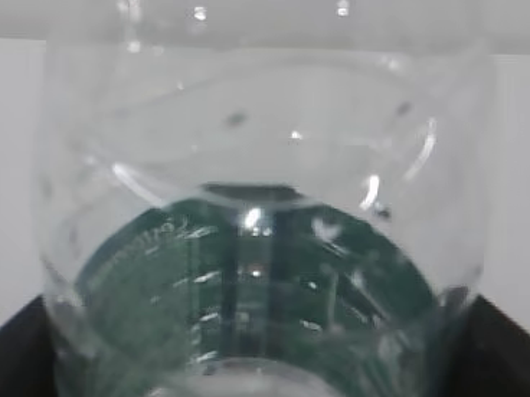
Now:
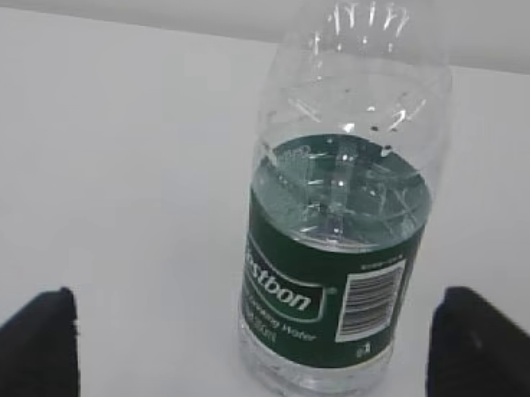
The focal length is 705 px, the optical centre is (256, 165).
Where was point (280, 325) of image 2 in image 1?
out of view
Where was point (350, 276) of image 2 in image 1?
out of view
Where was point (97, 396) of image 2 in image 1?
out of view
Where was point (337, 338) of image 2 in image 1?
out of view
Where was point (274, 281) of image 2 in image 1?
out of view
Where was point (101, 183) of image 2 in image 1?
out of view
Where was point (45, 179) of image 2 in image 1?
out of view
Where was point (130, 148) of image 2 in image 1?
out of view
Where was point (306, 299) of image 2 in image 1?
out of view
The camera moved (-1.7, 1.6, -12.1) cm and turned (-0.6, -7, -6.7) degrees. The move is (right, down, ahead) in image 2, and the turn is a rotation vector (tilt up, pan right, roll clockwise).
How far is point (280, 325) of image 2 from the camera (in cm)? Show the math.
In image 1: out of view, so can't triangulate
Depth: about 23.2 cm
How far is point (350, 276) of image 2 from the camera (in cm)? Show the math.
In image 1: out of view, so can't triangulate
Depth: about 21.1 cm
